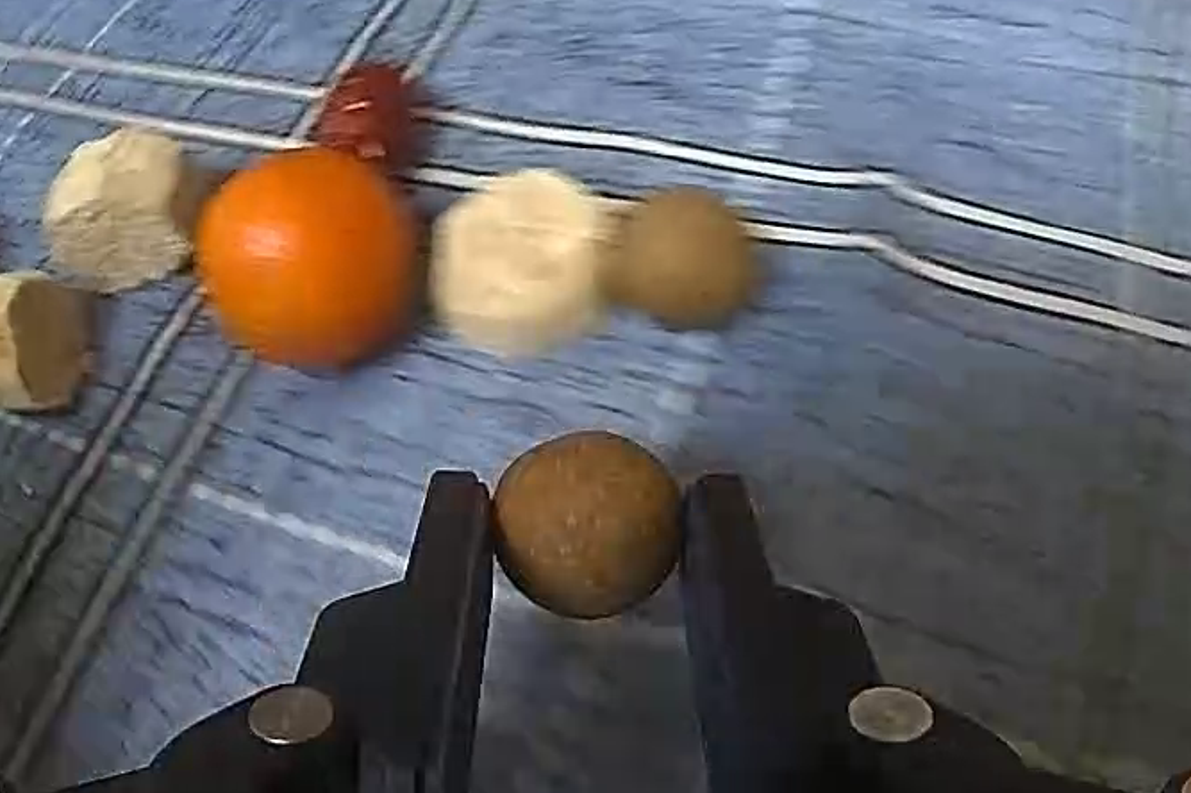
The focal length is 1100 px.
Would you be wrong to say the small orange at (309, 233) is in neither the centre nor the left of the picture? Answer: yes
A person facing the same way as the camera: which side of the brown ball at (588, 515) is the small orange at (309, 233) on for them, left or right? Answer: left
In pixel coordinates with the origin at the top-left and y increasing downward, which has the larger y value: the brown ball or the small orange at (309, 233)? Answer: the brown ball
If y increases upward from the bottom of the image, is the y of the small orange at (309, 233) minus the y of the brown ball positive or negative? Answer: positive
